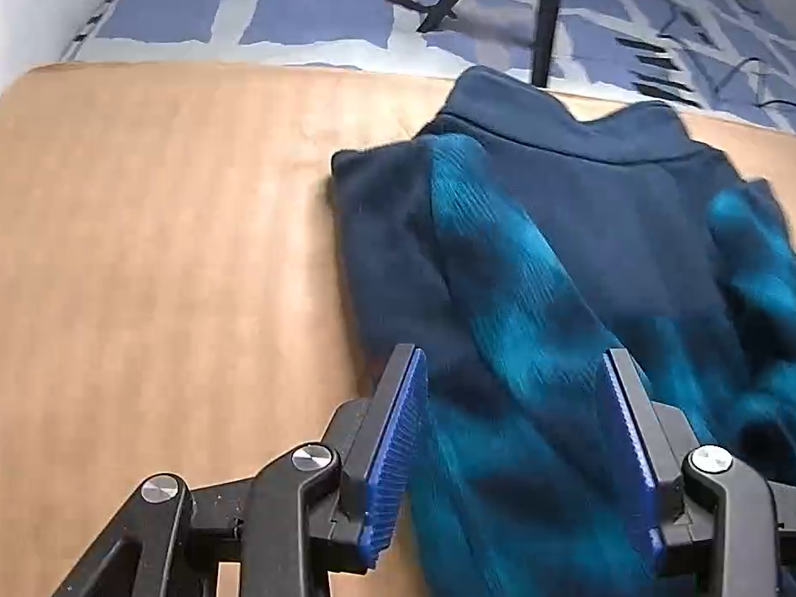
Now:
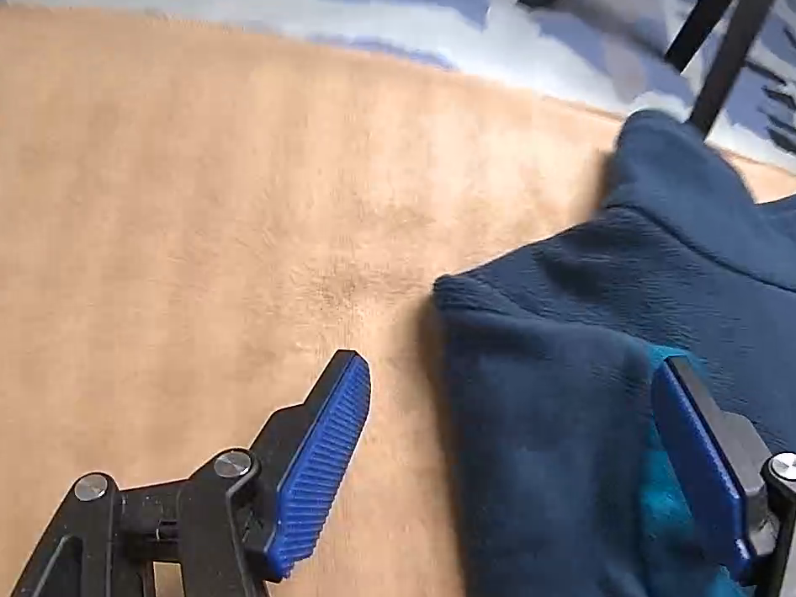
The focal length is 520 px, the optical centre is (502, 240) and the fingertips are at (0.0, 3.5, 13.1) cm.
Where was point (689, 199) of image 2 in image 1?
[502, 109]
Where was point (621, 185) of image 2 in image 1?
[445, 105]
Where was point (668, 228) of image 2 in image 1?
[475, 123]
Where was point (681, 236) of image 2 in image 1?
[484, 127]
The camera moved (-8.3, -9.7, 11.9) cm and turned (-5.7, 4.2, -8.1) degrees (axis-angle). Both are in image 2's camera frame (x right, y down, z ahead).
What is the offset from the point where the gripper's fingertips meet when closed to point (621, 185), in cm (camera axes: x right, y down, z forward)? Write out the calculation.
In image 1: (445, 105)
Lens distortion: small
Corrected for the turn = (445, 105) rotated by (5.7, -4.2, 8.1) degrees = (428, 37)
Shift in x = 428 - 621 = -193 px
Pixels from centre = 428 - 502 = -74 px
Depth = (focal length * move right - pixels from centre * move ahead) / shift = (520 * (-8.3) - (-74) * 11.9) / (-193) = (-4316 - (-880.6)) / (-193) = -3435.4 / (-193) = 17.8 cm
Right of the camera = (x - centre x) * depth / focal length = (621 - 502) * 17.8 / 520 = 4.1 cm
Down from the camera = (y - centre y) * depth / focal length = (185 - 240) * 17.8 / 520 = -1.9 cm
Offset = (right, down, depth) - fingertips = (4.1, -1.9, 17.8) - (0.0, 3.5, 13.1) = (4.1, -5.4, 4.7) cm
Is that point where the fingertips would close? no
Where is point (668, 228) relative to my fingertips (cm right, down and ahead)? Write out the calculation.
In image 1: (475, 123)
Lens distortion: small
Corrected for the turn = (475, 123) rotated by (5.7, -4.2, 8.1) degrees = (456, 61)
Shift in x = 456 - 668 = -212 px
Pixels from centre = 456 - 502 = -46 px
Depth = (focal length * move right - pixels from centre * move ahead) / shift = (520 * (-8.3) - (-46) * 11.9) / (-212) = (-4316 - (-547.4)) / (-212) = -3768.6 / (-212) = 17.8 cm
Right of the camera ≈ 5.9 cm
Down from the camera ≈ -0.4 cm
Offset = (right, down, depth) - fingertips = (5.9, -0.4, 17.8) - (0.0, 3.5, 13.1) = (5.9, -3.9, 4.7) cm
Is that point where the fingertips would close? no
